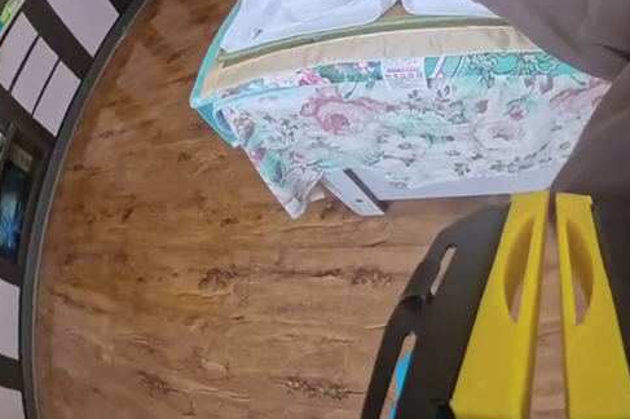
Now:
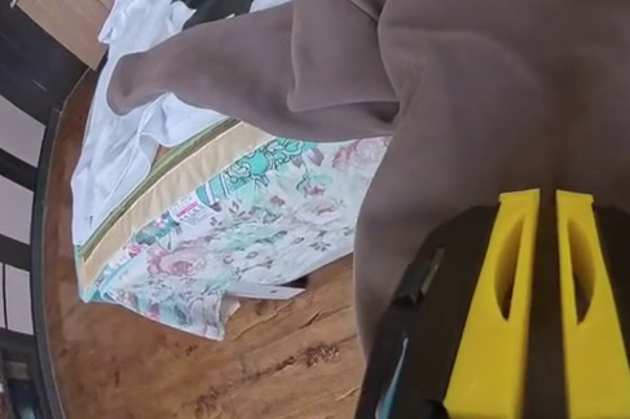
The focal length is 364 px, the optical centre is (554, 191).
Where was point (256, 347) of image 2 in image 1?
[304, 246]
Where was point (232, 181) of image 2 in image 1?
[469, 67]
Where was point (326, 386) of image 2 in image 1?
[362, 309]
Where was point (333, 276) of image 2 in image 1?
[419, 212]
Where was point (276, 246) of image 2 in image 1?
[431, 148]
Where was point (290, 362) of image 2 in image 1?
[334, 274]
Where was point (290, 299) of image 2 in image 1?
[364, 216]
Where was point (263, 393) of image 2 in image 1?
[289, 292]
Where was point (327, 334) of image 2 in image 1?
[387, 262]
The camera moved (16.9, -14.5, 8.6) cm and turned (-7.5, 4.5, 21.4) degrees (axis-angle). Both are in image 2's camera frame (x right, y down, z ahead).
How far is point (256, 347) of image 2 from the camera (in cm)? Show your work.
Same point in image 1: (304, 246)
Lens distortion: too large to triangulate
Depth ≈ 80.8 cm
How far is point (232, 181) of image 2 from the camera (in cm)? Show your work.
Same point in image 1: (469, 67)
Lens distortion: too large to triangulate
Depth ≈ 32.4 cm
